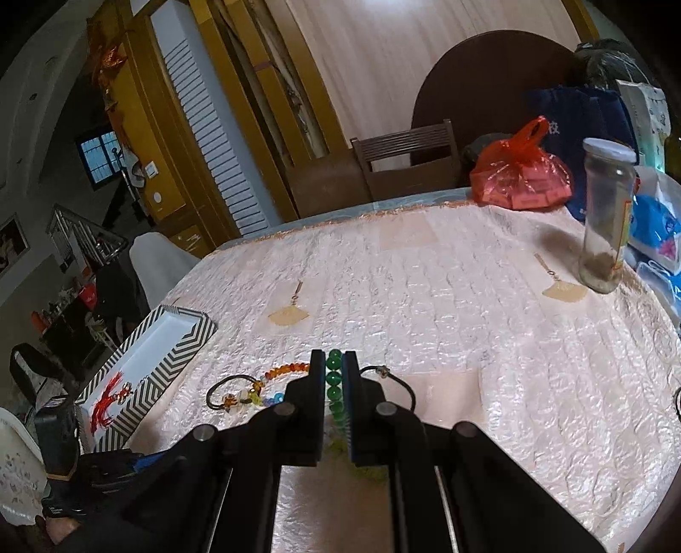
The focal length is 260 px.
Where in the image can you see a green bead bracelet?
(333, 380)

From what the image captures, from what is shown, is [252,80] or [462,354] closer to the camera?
[462,354]

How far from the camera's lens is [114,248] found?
1.75 metres

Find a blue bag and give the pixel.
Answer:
(578, 123)

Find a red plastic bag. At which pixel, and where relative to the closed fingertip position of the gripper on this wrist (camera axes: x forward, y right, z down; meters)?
(519, 174), offset (0.220, 0.350, -0.251)

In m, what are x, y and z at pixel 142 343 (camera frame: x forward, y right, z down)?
(0.468, -0.417, 0.117)

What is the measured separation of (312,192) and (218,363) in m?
0.93

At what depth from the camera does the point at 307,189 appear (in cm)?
109.1

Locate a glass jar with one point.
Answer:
(604, 217)

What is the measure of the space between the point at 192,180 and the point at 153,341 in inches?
40.44

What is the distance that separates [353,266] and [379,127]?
918 mm

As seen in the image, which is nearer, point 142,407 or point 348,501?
point 348,501

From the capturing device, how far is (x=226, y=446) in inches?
2.41

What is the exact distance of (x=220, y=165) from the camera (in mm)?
1129

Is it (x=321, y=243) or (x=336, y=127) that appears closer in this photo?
(x=321, y=243)

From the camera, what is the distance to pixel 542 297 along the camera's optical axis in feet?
0.75

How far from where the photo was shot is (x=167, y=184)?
1.13m

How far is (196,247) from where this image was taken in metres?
1.34

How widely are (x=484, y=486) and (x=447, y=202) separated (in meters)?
0.57

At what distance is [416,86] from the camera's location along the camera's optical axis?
812mm

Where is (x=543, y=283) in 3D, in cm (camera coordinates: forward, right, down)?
(24.3, 26.7, -1.0)
